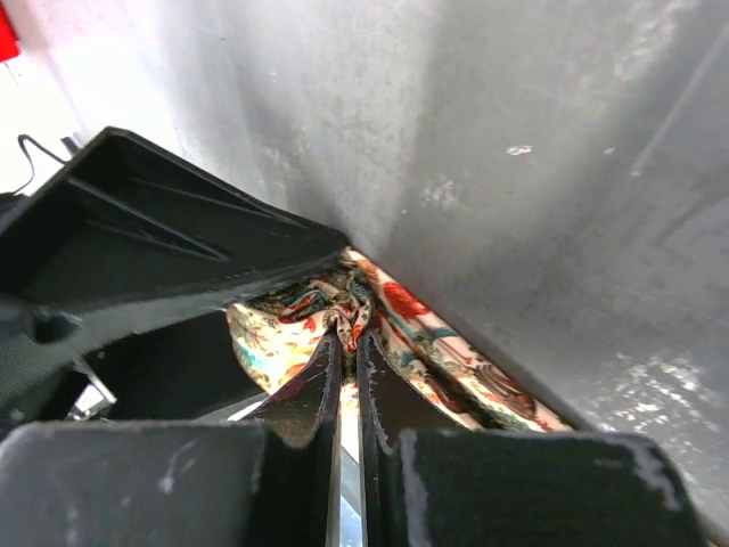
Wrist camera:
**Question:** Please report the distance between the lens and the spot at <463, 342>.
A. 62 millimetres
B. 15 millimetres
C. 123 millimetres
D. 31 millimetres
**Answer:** C

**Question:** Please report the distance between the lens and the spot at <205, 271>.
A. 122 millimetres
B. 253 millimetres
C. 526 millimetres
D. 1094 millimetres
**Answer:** A

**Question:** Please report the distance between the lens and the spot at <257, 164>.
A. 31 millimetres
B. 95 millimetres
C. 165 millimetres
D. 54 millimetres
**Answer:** C

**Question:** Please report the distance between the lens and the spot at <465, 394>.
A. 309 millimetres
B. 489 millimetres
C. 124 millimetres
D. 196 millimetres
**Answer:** C

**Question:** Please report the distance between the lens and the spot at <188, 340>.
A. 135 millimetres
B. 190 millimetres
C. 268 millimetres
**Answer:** B

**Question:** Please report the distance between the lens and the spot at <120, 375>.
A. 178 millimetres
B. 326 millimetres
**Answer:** A

